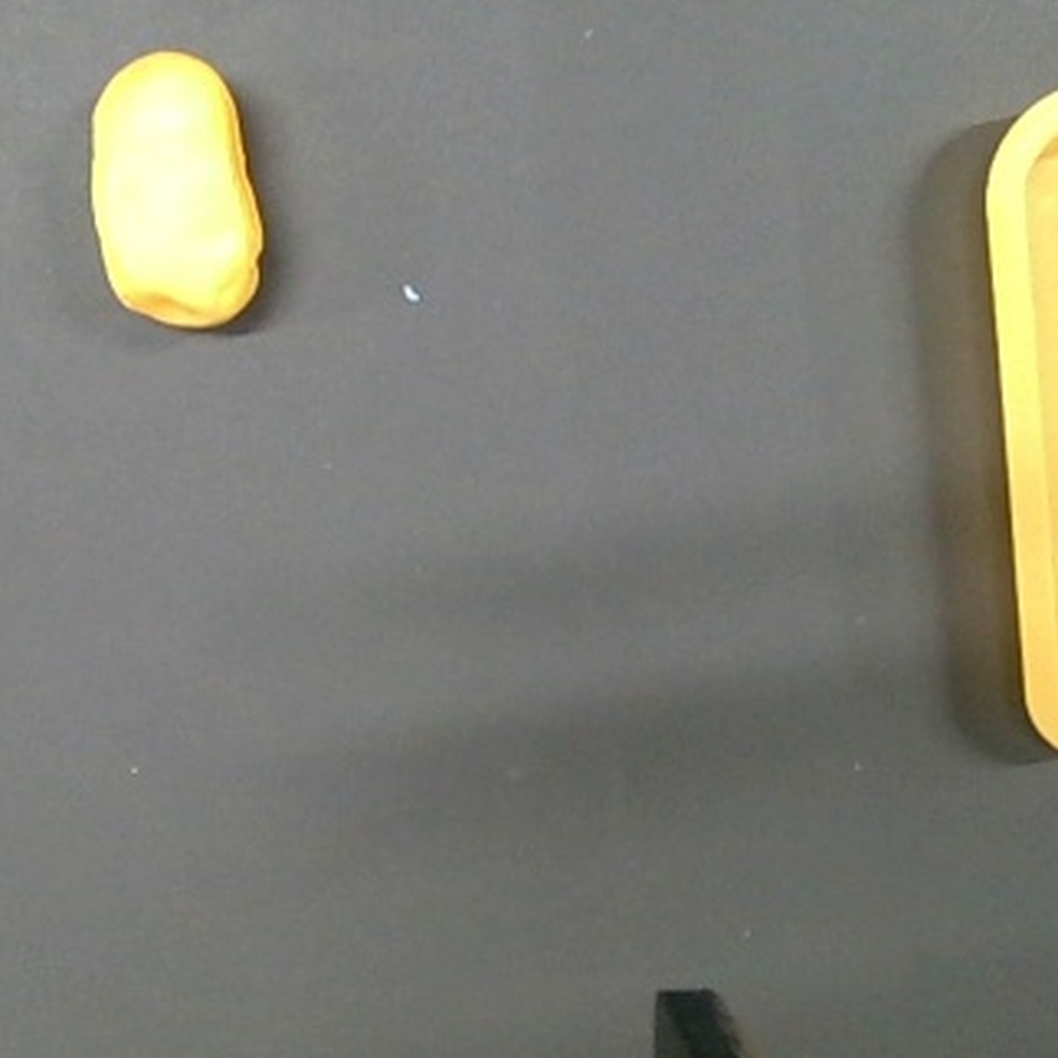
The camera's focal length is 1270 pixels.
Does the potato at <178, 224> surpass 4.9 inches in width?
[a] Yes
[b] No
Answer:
b
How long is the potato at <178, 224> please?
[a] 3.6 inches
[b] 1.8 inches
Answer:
a
